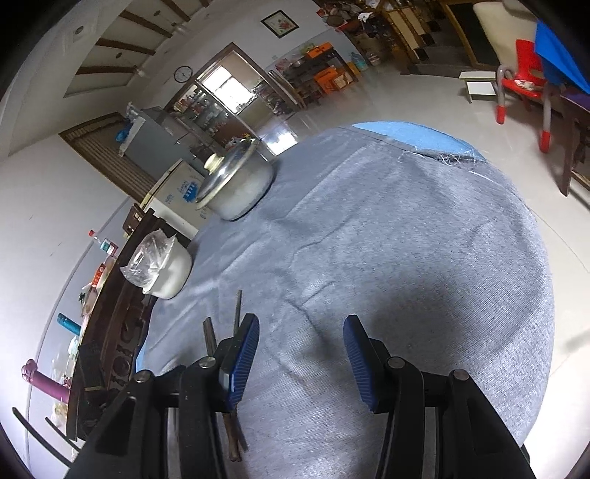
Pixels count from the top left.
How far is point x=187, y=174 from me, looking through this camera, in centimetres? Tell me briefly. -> The estimated depth of point x=187, y=174 from the camera is 214.5 cm.
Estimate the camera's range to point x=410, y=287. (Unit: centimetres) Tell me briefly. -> Point x=410, y=287 is at a depth of 17.5 cm.
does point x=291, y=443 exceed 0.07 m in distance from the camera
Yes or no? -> yes
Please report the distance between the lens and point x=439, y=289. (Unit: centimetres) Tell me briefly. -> Along the camera's viewing axis, point x=439, y=289 is 15.6 cm out.
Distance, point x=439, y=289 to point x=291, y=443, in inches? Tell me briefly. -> A string stretched from point x=439, y=289 to point x=291, y=443 would measure 7.4 in.
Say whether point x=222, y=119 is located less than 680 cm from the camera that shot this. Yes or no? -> yes
